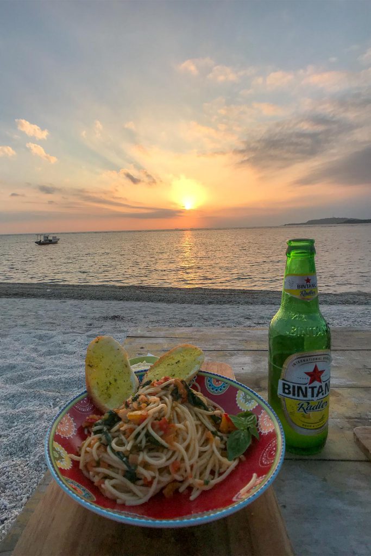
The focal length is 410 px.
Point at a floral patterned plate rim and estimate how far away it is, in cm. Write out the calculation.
Position in the image: (180, 503)
Edges: (50, 469), (283, 453)
Span in pixels = √((283 − 50)² + (469 − 453)²) = 234 px
Physical span ≈ 20.1 cm
Depth = focal length × physical span / span in pixels = 410 × 20.1 / 234 = 35.2 cm
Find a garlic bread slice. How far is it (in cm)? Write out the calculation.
Position in the image: (108, 373)
Edges: (101, 336), (114, 409)
Span in pixels = √((114 − 101)² + (409 − 336)²) = 74 px
Physical span ≈ 8.4 cm
Depth = focal length × physical span / span in pixels = 410 × 8.4 / 74 = 46.5 cm
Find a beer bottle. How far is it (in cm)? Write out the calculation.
Position in the image: (300, 354)
Edges: (298, 239), (303, 453)
Span in pixels = √((303 − 298)² + (453 − 239)²) = 214 px
Physical span ≈ 22.4 cm
Depth = focal length × physical span / span in pixels = 410 × 22.4 / 214 = 42.9 cm
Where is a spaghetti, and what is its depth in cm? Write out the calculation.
Position in the image: (156, 445)
Edges: (79, 463), (223, 429)
Span in pixels = √((223 − 79)² + (463 − 429)²) = 148 px
Physical span ≈ 14.1 cm
Depth = focal length × physical span / span in pixels = 410 × 14.1 / 148 = 39.1 cm
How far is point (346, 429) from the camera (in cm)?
47.1
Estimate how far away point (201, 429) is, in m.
0.428
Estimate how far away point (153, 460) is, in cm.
37.4
